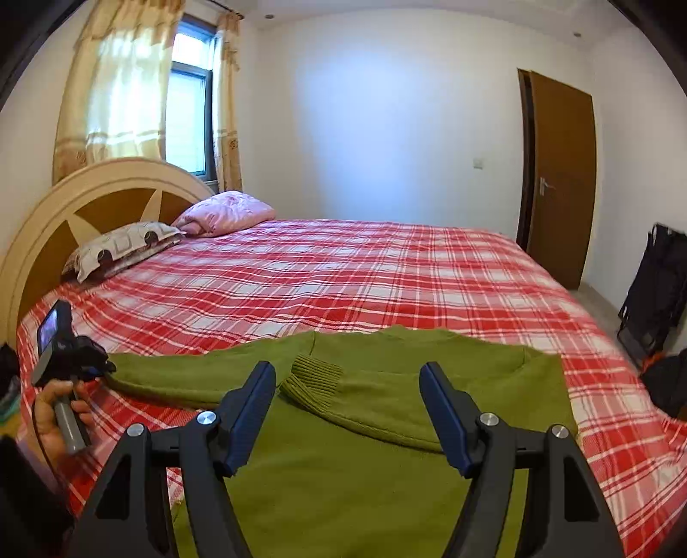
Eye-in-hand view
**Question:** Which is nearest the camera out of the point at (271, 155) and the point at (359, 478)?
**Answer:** The point at (359, 478).

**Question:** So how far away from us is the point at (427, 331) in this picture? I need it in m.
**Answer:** Approximately 0.403 m.

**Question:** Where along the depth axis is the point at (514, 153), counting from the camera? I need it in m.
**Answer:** Approximately 1.624 m.

